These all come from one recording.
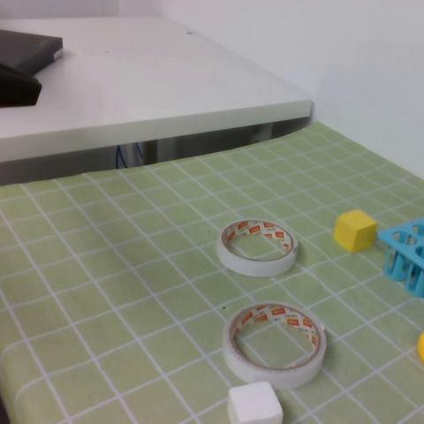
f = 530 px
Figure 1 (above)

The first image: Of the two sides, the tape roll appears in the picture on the right.
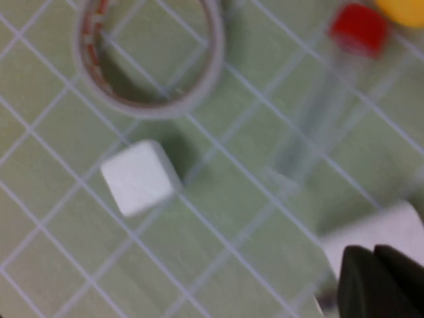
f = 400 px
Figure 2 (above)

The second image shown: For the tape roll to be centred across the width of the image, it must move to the right.
